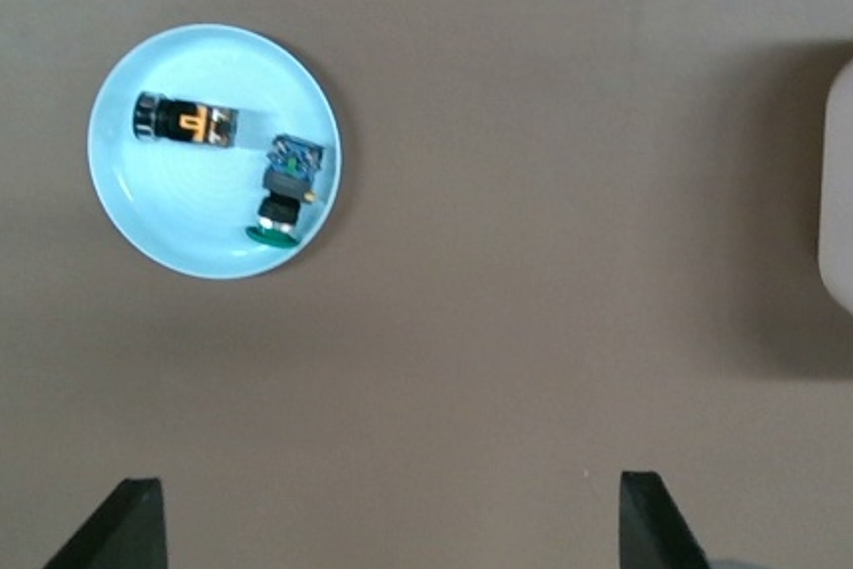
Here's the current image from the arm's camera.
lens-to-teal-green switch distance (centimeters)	54.3
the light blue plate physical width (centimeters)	18.6
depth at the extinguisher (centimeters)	Can't see any extinguisher
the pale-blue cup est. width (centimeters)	No pale-blue cup in view
